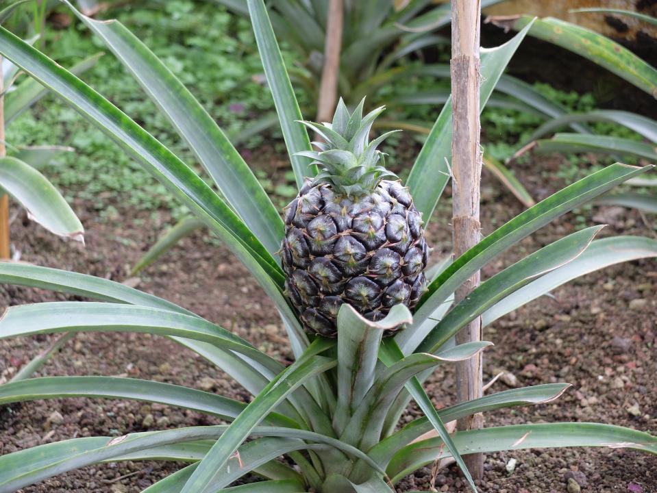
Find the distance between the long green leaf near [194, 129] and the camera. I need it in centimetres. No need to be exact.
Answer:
Seen from the camera, the long green leaf near [194, 129] lies at a depth of 88 centimetres.
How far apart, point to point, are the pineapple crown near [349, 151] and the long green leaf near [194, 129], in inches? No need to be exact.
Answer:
distance from the pineapple crown near [349, 151] to the long green leaf near [194, 129] is roughly 6 inches
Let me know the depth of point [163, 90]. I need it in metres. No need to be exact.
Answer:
The range from the camera to point [163, 90] is 0.87 metres.
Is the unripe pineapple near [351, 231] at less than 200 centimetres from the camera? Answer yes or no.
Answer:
yes
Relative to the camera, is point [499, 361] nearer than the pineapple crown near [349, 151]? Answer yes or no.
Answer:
no
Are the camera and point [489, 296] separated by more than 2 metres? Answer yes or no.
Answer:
no
